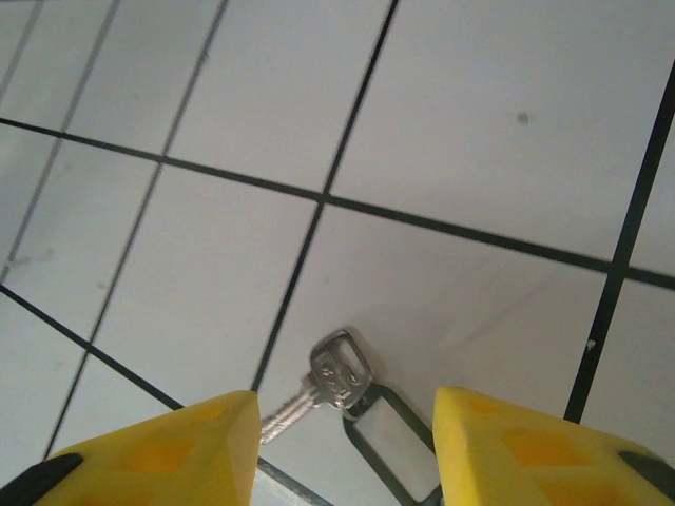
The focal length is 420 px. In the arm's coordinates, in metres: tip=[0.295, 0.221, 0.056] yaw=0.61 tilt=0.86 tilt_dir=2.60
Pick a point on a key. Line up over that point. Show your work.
Key: pixel (341, 374)
Going straight down, the gripper lands at: (407, 402)
Gap right in the image: about -0.023 m
Gap up in the image: about 0.009 m
Image right, in the arm's axes = (cos(yaw), sin(yaw)) = (cos(0.61), sin(0.61)) = (0.820, 0.573)
Image up, in the arm's axes = (-sin(yaw), cos(yaw)) = (-0.573, 0.820)
Move = gap right * image right + gap up * image up = -0.023 * (0.820, 0.573) + 0.009 * (-0.573, 0.820) = (-0.024, -0.006) m
Goal = tip + move = (0.295, 0.221) + (-0.024, -0.006) = (0.271, 0.215) m
Distance to move = sqrt((-0.024)^2 + (-0.006)^2) = 0.025 m
Already lined up (within 0.02 m)? 0.025 >= 0.02, so no
